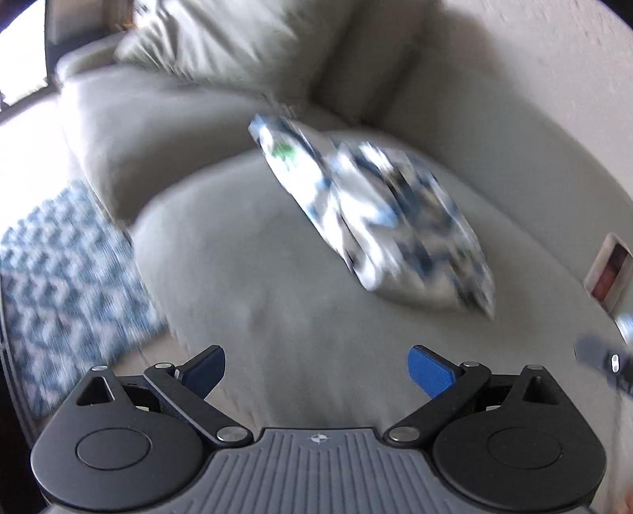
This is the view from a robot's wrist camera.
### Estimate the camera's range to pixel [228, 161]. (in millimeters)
About 424 millimeters.

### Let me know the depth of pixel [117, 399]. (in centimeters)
6.4 centimeters or so.

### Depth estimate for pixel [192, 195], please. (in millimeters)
Roughly 326 millimeters.

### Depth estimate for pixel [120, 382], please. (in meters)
Roughly 0.077 meters.

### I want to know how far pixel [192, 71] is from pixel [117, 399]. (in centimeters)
Estimated: 85.1 centimeters.

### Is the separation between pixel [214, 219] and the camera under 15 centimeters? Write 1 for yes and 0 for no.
0

